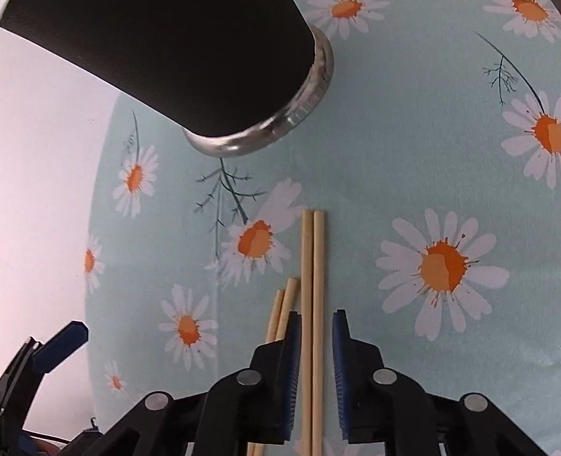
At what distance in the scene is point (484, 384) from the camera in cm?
10.2

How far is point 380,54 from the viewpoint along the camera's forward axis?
0.15 meters

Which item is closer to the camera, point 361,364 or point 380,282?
point 361,364

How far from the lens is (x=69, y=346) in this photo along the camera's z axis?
159 millimetres

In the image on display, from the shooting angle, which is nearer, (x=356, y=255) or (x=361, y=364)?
(x=361, y=364)

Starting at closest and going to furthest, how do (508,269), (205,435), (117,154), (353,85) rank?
(205,435), (508,269), (353,85), (117,154)

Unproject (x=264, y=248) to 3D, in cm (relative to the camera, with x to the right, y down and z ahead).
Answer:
(-0.9, 1.1, 16.4)

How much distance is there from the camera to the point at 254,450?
14.6cm

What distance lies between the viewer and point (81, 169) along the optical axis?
1.16 meters

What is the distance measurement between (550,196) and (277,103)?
15.5cm

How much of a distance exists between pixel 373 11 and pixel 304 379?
23.7 centimetres

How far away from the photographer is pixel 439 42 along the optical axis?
5.38 inches

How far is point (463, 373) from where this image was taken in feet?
0.35

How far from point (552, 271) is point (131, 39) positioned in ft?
0.69

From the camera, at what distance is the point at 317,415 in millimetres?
134

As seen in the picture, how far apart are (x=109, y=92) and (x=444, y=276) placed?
167.0 centimetres

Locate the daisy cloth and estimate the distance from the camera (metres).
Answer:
(415,144), 0.136 metres

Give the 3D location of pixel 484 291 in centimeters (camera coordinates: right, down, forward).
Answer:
(9.3, 2.8, 11.1)
